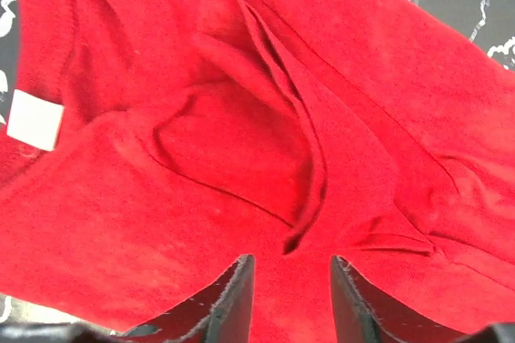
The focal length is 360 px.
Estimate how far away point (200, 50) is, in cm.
18.8
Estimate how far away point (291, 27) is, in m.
0.202
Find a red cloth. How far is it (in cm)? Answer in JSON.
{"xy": [294, 132], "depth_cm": 19.6}
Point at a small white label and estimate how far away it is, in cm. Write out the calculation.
Pixel: (35, 118)
Opposite edges: (26, 143), (41, 99)
Apparent size = sqrt((41 - 26)^2 + (143 - 99)^2) = 46 px
True size: about 2.5 cm
Distance from the camera = focal length * true size / apparent size = 360 * 2.5 / 46 = 19.6 cm
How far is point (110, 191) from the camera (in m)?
0.194
